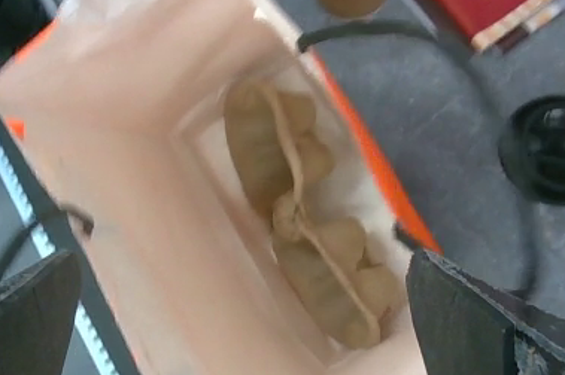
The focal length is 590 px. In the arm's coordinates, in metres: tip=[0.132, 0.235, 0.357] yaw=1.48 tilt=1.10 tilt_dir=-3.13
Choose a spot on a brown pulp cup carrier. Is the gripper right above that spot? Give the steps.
Brown pulp cup carrier: at (345, 287)
Spot straight below the gripper: (328, 296)
Gap right in the image ≈ 0.013 m
Gap up in the image ≈ 0.005 m
Image right, in the arm's axes = (cos(yaw), sin(yaw)) = (cos(1.48), sin(1.48)) = (0.091, 0.996)
Image up, in the arm's axes = (-sin(yaw), cos(yaw)) = (-0.996, 0.091)
Move = gap right × image right + gap up × image up = 0.013 × (0.091, 0.996) + 0.005 × (-0.996, 0.091) = (-0.004, 0.013) m
Goal = tip + move = (0.132, 0.235) + (-0.004, 0.013) = (0.128, 0.248) m
Distance to move = √((-0.004)² + 0.013²) = 0.014 m
Lined up (within 0.02 m)? 0.014 < 0.02, so yes
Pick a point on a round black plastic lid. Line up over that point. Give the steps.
Round black plastic lid: at (559, 143)
Spot straight below the gripper: (328, 296)
Gap right in the image ≈ 0.179 m
Gap up in the image ≈ 0.113 m
Image right, in the arm's axes = (cos(yaw), sin(yaw)) = (cos(1.48), sin(1.48)) = (0.091, 0.996)
Image up, in the arm's axes = (-sin(yaw), cos(yaw)) = (-0.996, 0.091)
Move = gap right × image right + gap up × image up = 0.179 × (0.091, 0.996) + 0.113 × (-0.996, 0.091) = (-0.096, 0.189) m
Goal = tip + move = (0.132, 0.235) + (-0.096, 0.189) = (0.036, 0.424) m
Distance to move = √((-0.096)² + 0.189²) = 0.212 m
Lined up already (within 0.02 m)? 0.212 ≥ 0.02, so no
